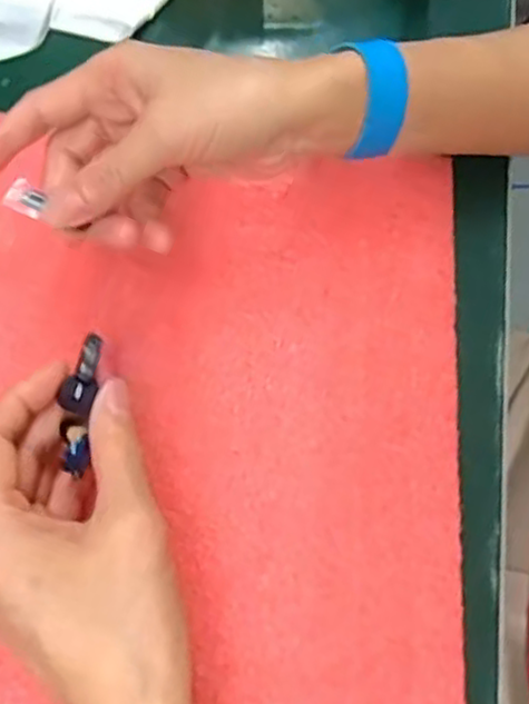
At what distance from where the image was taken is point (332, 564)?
0.324 meters

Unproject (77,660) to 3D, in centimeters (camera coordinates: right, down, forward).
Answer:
(-5.5, 8.8, 25.1)

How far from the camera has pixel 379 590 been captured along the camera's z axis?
1.054 ft

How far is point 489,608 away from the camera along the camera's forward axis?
1.076 ft

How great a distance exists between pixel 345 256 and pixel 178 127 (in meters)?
0.114

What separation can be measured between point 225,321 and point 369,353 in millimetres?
64

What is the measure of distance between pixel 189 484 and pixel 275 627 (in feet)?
0.202

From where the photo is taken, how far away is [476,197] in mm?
365

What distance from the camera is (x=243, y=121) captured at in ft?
0.893

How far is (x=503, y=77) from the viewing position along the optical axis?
12.27 inches

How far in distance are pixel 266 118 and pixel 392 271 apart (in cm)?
10.9

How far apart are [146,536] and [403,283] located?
0.161 m

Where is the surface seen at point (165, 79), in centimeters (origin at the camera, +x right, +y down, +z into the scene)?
(-3.6, -10.0, 27.1)

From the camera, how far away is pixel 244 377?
13.39 inches

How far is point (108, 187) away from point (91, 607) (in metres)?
0.137

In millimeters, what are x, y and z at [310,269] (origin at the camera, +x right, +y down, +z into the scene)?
(21, -39, 352)

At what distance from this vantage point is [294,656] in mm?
316

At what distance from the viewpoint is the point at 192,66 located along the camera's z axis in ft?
0.888
